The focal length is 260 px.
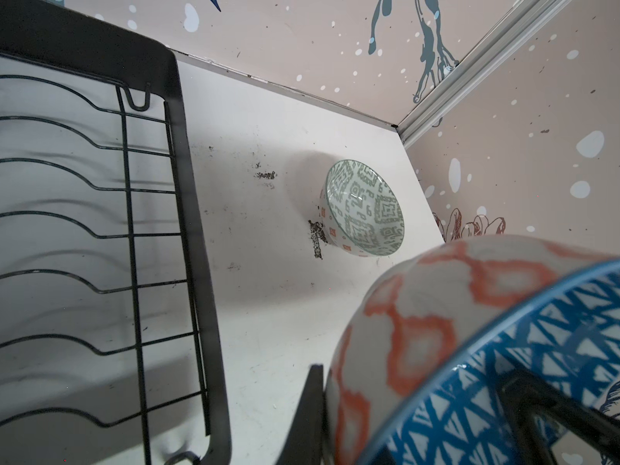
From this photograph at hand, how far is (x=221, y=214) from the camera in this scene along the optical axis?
0.267m

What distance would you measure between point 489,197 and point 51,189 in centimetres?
58.4

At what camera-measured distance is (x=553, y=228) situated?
1.265ft

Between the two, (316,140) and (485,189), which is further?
(485,189)

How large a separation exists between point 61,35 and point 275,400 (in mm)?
308

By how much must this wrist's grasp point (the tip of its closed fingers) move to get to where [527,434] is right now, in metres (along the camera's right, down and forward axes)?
(0.085, 0.031, 0.010)

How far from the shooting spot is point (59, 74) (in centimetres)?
22.1

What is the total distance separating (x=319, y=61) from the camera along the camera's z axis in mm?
417

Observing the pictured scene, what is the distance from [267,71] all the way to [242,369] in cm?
38.8

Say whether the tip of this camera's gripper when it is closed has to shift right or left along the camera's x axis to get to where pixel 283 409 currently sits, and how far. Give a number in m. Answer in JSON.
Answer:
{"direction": "left", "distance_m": 0.029}

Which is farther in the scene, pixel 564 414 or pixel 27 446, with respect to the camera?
pixel 27 446

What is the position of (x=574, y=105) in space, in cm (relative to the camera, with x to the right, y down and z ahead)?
(40.1, -17.9, 35.6)

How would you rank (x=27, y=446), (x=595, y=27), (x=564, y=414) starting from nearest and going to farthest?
(x=564, y=414) → (x=27, y=446) → (x=595, y=27)

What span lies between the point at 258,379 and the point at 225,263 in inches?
3.84

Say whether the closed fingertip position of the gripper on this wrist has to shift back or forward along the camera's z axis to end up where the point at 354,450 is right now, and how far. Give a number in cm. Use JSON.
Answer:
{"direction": "back", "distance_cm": 4.0}

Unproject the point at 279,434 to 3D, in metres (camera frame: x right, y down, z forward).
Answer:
(-0.023, 0.151, 0.216)

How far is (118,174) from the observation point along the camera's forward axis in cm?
22.7

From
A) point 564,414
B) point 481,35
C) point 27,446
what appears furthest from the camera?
point 481,35

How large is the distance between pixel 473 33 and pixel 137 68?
511 millimetres

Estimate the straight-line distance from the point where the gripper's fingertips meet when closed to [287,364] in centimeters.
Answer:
16.0

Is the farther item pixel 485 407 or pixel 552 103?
pixel 552 103

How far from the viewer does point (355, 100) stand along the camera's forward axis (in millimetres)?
502

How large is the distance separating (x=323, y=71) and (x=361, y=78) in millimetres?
76

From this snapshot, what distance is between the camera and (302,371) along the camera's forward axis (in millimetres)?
244

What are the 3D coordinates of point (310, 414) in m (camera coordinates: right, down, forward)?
(0.000, 0.045, 0.071)

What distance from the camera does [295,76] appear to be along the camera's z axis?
1.406 feet

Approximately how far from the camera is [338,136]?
0.427m
